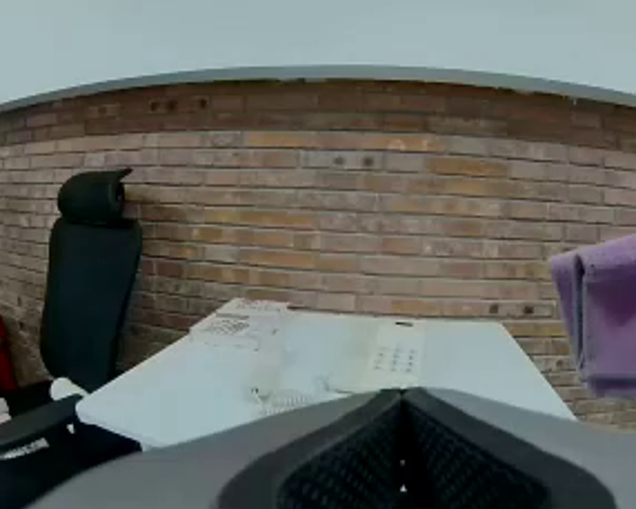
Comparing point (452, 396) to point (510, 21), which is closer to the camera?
point (452, 396)

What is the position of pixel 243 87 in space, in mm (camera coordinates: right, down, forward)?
(-245, -507, 980)

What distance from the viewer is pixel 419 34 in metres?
0.707

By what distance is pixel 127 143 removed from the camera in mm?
1106

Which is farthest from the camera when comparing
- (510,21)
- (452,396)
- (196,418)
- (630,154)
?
(630,154)

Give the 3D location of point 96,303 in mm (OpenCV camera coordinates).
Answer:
(-620, 141, 898)

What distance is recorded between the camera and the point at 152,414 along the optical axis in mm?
509

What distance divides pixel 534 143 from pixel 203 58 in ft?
3.200

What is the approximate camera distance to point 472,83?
0.763 metres

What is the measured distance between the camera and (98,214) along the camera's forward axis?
3.014ft

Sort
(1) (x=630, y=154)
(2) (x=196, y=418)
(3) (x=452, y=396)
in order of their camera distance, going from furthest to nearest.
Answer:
(1) (x=630, y=154)
(2) (x=196, y=418)
(3) (x=452, y=396)

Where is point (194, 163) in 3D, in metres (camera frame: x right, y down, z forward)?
(-0.398, -0.282, 1.050)

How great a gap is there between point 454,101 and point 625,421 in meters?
1.274

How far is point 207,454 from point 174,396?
57.1 centimetres

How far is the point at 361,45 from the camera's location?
747mm

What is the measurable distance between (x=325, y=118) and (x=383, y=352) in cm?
66.6

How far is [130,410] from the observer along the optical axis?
0.513 m

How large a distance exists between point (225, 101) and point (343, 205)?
500mm

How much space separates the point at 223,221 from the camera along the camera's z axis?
41.32 inches

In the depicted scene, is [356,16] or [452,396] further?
[356,16]

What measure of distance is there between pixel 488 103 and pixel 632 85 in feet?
1.374

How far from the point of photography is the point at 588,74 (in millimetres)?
611
